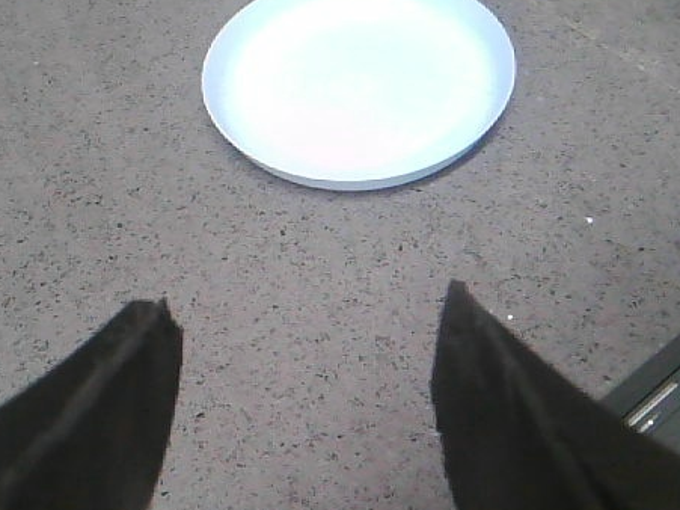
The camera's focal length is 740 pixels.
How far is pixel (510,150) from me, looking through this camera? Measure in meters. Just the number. 0.409
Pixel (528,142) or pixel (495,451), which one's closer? pixel (495,451)
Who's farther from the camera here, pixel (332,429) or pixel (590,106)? pixel (590,106)
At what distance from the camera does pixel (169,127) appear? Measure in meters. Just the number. 0.435
